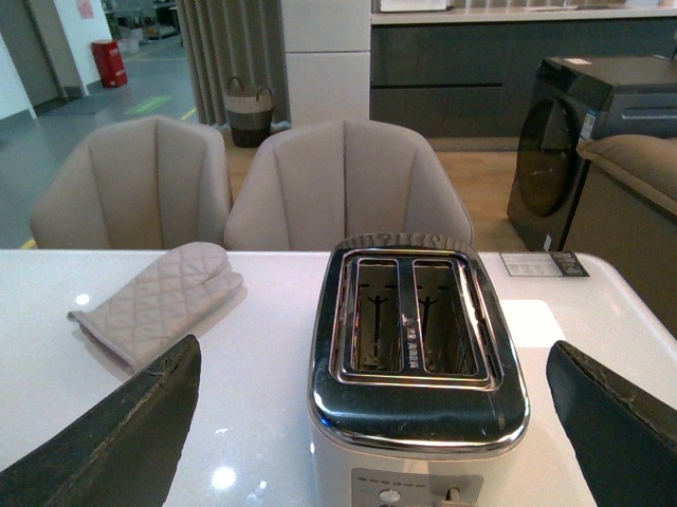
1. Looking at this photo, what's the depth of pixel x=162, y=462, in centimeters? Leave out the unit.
8.2
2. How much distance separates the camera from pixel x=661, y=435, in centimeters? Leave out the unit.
7.0
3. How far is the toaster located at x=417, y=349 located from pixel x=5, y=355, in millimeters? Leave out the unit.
582
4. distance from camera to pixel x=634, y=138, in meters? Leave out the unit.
1.417
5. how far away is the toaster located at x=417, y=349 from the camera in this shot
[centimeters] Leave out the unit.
31.6
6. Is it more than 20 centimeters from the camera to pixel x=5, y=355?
Yes
